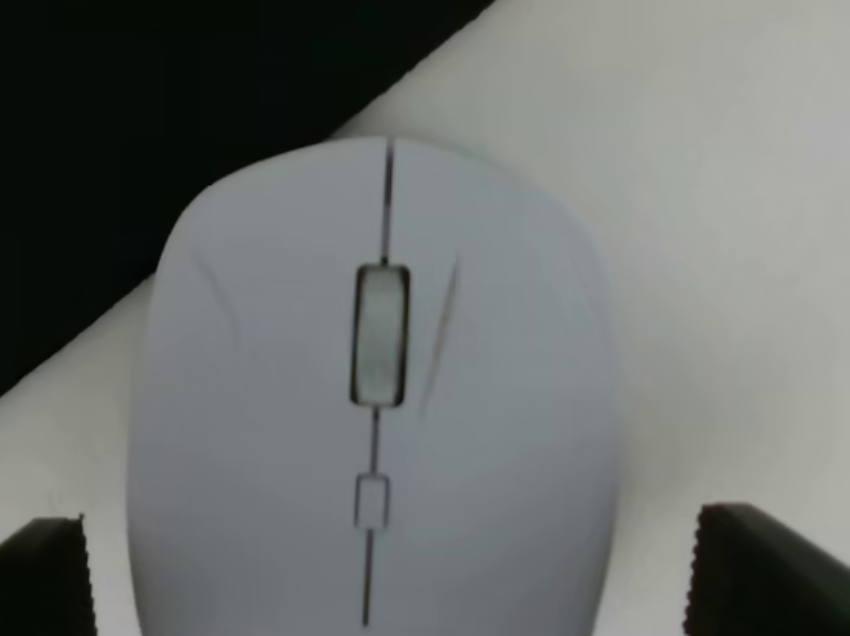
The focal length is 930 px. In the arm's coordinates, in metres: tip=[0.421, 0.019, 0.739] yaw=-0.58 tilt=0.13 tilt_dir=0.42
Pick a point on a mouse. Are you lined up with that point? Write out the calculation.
Mouse: at (375, 399)
Going straight down, the gripper lands at: (393, 540)
Offset right in the image ≈ -0.002 m
Offset up in the image ≈ 0.024 m
Image right, in the arm's axes = (cos(yaw), sin(yaw)) = (cos(-0.58), sin(-0.58)) = (0.836, -0.548)
Image up, in the arm's axes = (-sin(yaw), cos(yaw)) = (0.548, 0.836)
Move = offset right × image right + offset up × image up = -0.002 × (0.836, -0.548) + 0.024 × (0.548, 0.836) = (0.011, 0.021) m
Target = tip + move = (0.421, 0.019) + (0.011, 0.021) = (0.432, 0.040) m
Distance to move = √(0.011² + 0.021²) = 0.024 m
Lined up (within 0.02 m)? 0.024 ≥ 0.02, so no
